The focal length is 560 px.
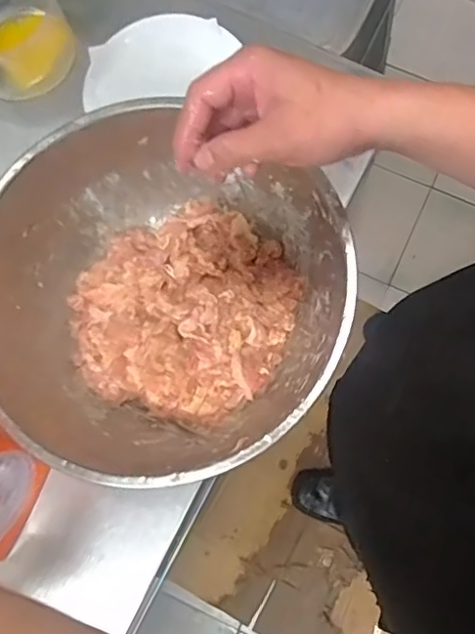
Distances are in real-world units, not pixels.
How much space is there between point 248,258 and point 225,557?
3.251 feet

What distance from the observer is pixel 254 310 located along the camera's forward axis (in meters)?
0.57

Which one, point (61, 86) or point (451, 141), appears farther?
point (61, 86)

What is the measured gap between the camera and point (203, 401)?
54.4 cm

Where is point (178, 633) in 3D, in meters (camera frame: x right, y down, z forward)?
(-0.119, 0.707, 1.309)

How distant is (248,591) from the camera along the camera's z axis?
1.32m

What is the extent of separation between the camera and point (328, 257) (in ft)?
1.66

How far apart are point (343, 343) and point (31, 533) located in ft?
1.23

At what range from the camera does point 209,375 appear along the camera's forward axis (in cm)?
54.1

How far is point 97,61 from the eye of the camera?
2.131 ft

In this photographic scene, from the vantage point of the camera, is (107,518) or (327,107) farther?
(107,518)

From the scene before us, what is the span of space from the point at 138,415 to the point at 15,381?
4.43 inches

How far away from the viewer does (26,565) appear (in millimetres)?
585

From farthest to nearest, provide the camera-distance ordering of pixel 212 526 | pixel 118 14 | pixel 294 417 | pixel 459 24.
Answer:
pixel 459 24 > pixel 212 526 > pixel 118 14 > pixel 294 417

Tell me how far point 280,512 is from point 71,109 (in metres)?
1.01

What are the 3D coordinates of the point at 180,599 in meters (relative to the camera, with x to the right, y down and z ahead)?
(-0.118, 0.650, 1.345)

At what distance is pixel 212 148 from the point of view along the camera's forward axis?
1.186 feet

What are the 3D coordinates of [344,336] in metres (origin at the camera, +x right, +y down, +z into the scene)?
(0.091, 0.016, 0.453)

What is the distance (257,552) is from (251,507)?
0.10 meters

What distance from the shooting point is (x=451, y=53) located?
1605mm

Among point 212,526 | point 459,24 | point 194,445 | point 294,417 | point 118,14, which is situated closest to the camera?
point 294,417

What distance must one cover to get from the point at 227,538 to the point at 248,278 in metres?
0.96

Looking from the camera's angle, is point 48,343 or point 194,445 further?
point 48,343
